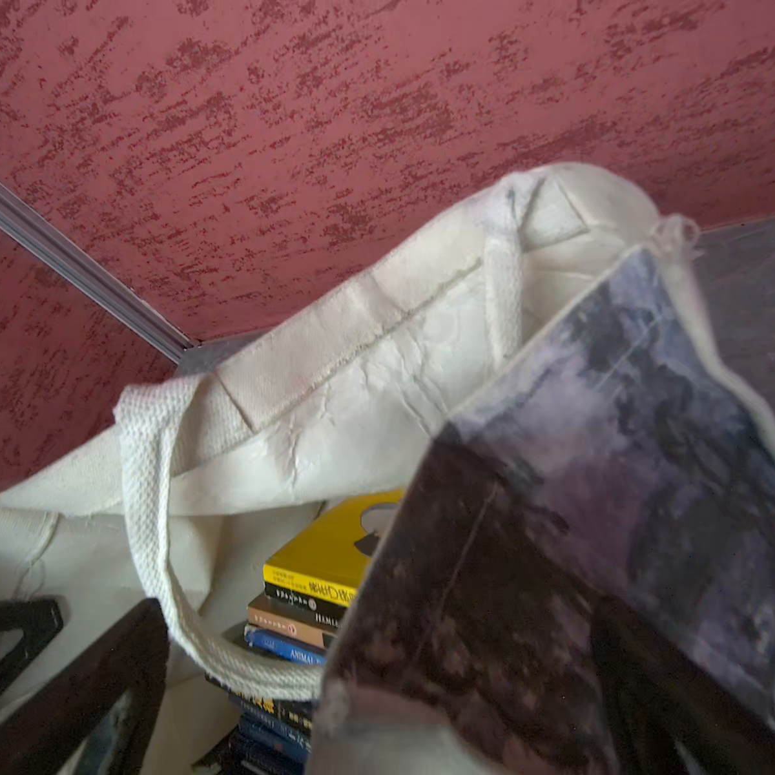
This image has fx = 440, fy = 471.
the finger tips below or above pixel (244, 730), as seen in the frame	above
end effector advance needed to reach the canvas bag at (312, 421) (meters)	0.087
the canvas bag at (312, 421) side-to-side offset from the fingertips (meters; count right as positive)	-0.025
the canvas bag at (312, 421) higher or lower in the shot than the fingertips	higher
